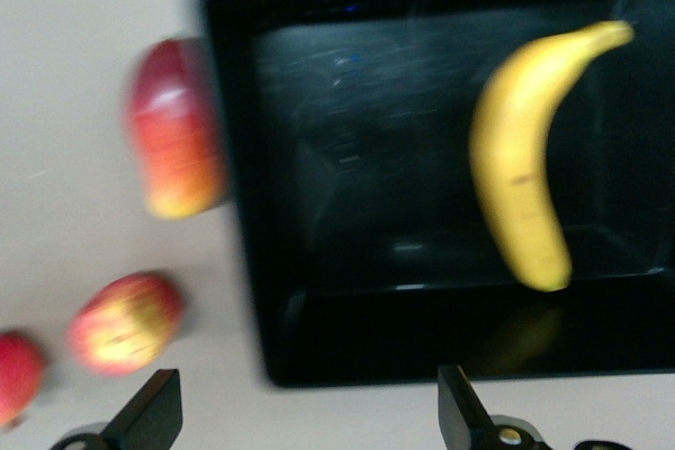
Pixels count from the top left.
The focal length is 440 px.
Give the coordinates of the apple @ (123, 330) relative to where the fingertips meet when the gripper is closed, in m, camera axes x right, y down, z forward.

(-0.148, 0.024, 0.153)

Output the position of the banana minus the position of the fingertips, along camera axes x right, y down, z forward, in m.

(0.126, -0.136, 0.111)

